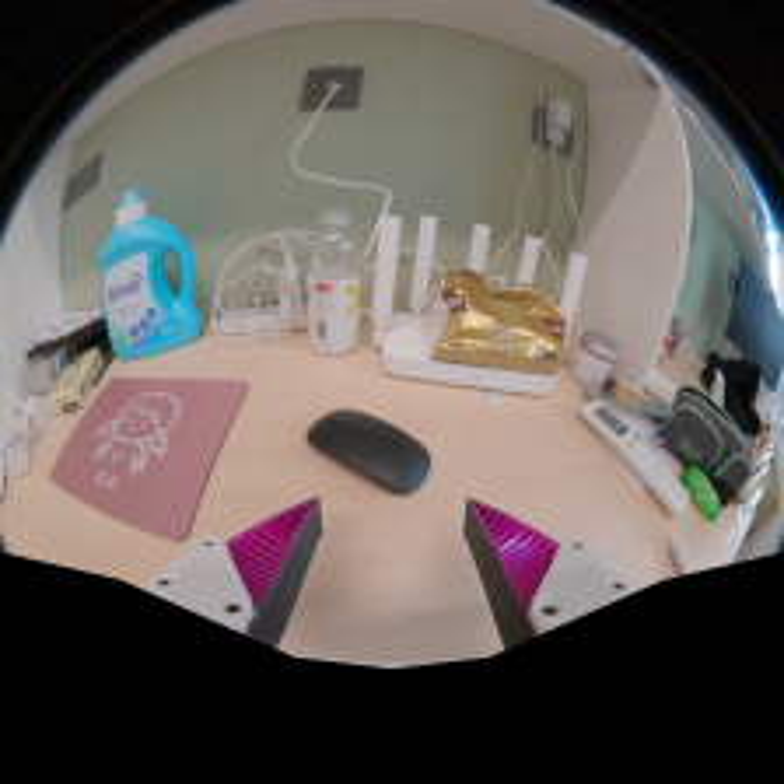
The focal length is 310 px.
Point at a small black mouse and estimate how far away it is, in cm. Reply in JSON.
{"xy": [372, 446], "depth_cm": 24.2}
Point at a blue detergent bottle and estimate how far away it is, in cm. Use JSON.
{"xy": [141, 313], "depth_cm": 32.4}
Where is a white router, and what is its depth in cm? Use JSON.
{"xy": [407, 341], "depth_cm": 37.4}
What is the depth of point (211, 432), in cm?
26.3
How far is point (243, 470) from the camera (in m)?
0.234
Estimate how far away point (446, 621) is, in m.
0.150
